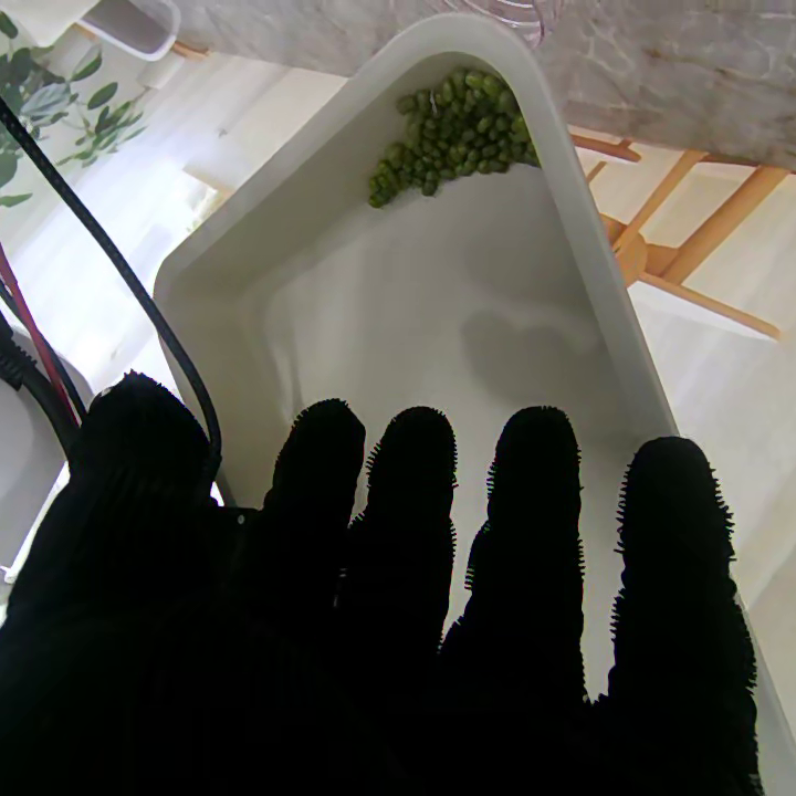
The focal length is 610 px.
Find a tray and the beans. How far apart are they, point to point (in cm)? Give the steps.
Tray: pixel (454, 309), depth: about 22.2 cm
Beans: pixel (454, 132), depth: about 19.7 cm
Difference in the image plane: about 5.4 cm
Depth difference = 22.2 - 19.7 = 2.5 cm
Distance = sqrt(difference in the image plane^2 + depth difference^2) = sqrt(5.4^2 + 2.5^2) = 6.0 cm
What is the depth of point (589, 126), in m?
0.482
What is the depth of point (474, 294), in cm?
21.5
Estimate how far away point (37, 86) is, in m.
0.919
